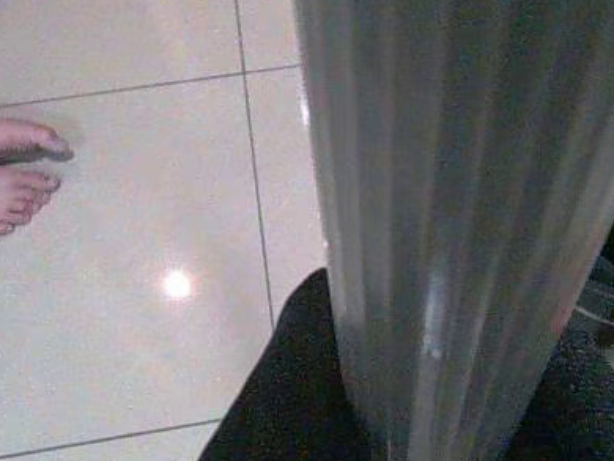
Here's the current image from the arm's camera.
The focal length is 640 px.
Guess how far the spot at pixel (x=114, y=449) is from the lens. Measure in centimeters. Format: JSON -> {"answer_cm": 75}
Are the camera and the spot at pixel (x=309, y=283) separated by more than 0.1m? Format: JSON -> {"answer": false}
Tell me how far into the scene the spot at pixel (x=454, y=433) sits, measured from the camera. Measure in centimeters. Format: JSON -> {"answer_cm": 6}
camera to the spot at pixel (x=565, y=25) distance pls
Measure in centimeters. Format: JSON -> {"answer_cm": 5}
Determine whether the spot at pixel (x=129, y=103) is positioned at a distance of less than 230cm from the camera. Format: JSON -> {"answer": true}
